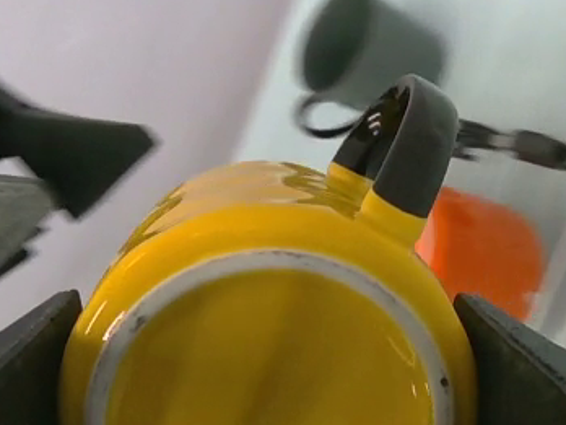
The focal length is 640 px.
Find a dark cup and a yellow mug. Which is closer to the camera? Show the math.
Dark cup: at (389, 46), depth ≈ 47.5 cm
Yellow mug: at (265, 401), depth ≈ 11.3 cm
Compare the depths: 11.3 < 47.5
Answer: yellow mug
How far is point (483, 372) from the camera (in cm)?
11.8
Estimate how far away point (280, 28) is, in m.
0.817
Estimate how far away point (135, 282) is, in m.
0.109
